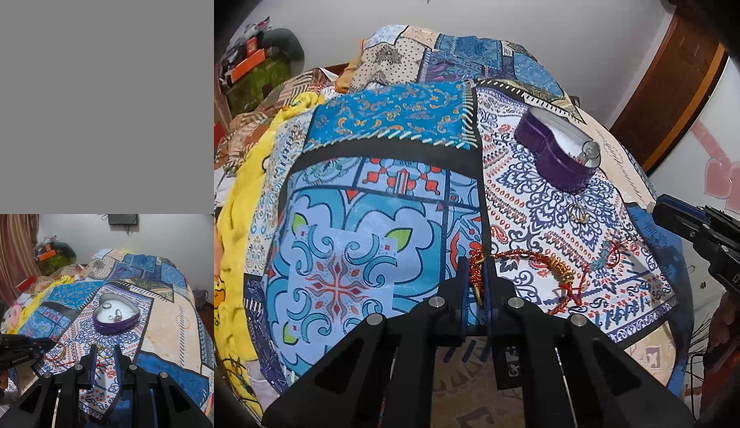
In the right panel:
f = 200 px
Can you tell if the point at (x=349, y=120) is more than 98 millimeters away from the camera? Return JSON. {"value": true}
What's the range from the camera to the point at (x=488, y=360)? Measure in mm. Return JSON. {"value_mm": 89}
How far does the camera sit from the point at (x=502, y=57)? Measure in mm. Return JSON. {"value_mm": 605}
